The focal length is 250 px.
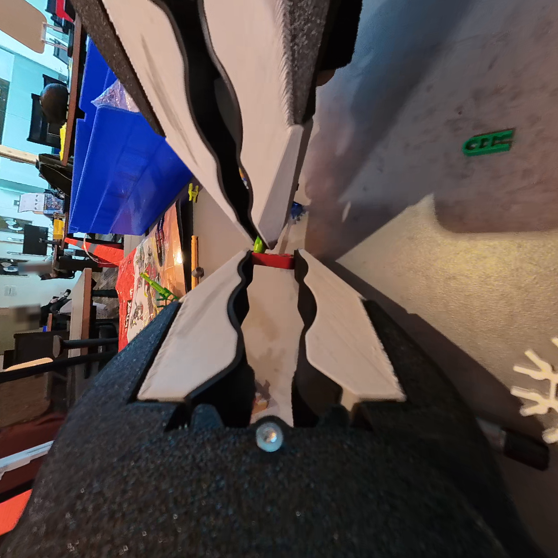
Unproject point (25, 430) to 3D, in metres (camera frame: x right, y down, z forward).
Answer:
(-1.058, 0.629, 1.015)

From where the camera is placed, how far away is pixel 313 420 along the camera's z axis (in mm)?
149

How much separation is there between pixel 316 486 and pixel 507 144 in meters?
0.13

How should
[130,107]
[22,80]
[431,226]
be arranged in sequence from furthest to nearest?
1. [22,80]
2. [130,107]
3. [431,226]

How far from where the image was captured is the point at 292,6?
0.06m

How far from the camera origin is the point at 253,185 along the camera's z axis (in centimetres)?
10.0

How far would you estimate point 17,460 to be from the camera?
17.5cm

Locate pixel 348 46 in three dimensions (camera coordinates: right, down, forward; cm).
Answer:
(2.5, -8.3, 8.9)

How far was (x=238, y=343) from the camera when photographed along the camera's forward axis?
7.7cm

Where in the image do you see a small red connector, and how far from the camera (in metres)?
(273, 260), 0.128 metres

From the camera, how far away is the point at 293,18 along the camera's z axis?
0.203ft

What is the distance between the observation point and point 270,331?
183 millimetres

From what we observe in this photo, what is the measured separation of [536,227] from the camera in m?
0.09

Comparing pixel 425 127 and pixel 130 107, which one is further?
pixel 130 107

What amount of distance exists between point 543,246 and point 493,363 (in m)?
0.04

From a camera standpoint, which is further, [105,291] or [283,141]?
[105,291]

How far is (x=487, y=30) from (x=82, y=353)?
5.613 ft

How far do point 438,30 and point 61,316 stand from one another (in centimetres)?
435.8
